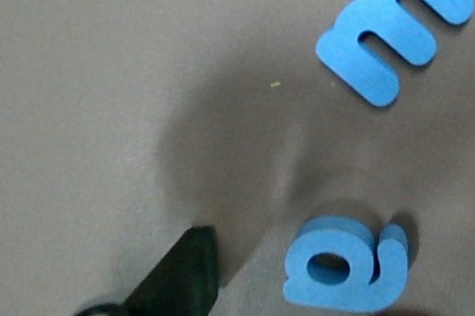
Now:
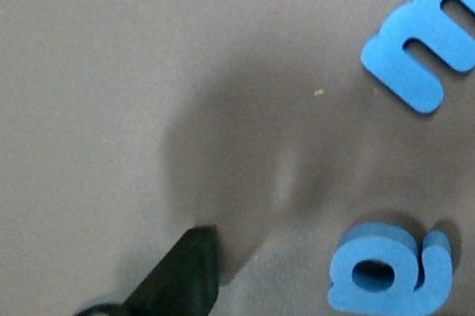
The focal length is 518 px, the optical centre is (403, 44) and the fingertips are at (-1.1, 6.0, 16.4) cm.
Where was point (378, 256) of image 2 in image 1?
[333, 249]
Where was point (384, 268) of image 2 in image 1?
[340, 261]
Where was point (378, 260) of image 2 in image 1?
[333, 253]
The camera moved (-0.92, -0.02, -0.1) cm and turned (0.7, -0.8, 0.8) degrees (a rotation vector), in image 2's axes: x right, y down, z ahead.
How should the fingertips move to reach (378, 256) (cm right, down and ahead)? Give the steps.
Same point in image 1: (333, 249)
Lens distortion: small
Corrected for the turn = (333, 249) rotated by (-0.7, 0.8, -0.8) degrees = (343, 257)
Parallax in x = 343 - 378 = -35 px
Pixels from centre = 343 - 403 = -60 px
Depth = (focal length * move right - pixels from centre * move ahead) / parallax = (518 * (-0.92) - (-60) * (-0.1)) / (-35) = (-476.56 - 6) / (-35) = -482.56 / (-35) = 13.8 cm
Right of the camera = (x - centre x) * depth / focal length = (378 - 403) * 13.8 / 518 = -0.7 cm
Down from the camera = (y - centre y) * depth / focal length = (256 - 44) * 13.8 / 518 = 5.6 cm
Offset = (right, down, depth) - fingertips = (-0.7, 5.6, 13.8) - (-1.1, 6.0, 16.4) = (0.4, -0.4, -2.6) cm
Is that point where the fingertips would close? maybe
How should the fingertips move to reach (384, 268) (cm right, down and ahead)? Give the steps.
Same point in image 1: (340, 261)
Lens distortion: small
Corrected for the turn = (340, 261) rotated by (-0.7, 0.8, -0.8) degrees = (350, 269)
Parallax in x = 350 - 384 = -34 px
Pixels from centre = 350 - 403 = -53 px
Depth = (focal length * move right - pixels from centre * move ahead) / parallax = (518 * (-0.92) - (-53) * (-0.1)) / (-34) = (-476.56 - 5.3) / (-34) = -481.86 / (-34) = 14.2 cm
Right of the camera = (x - centre x) * depth / focal length = (384 - 403) * 14.2 / 518 = -0.5 cm
Down from the camera = (y - centre y) * depth / focal length = (268 - 44) * 14.2 / 518 = 6.1 cm
Offset = (right, down, depth) - fingertips = (-0.5, 6.1, 14.2) - (-1.1, 6.0, 16.4) = (0.6, 0.1, -2.2) cm
Is that point where the fingertips would close? yes
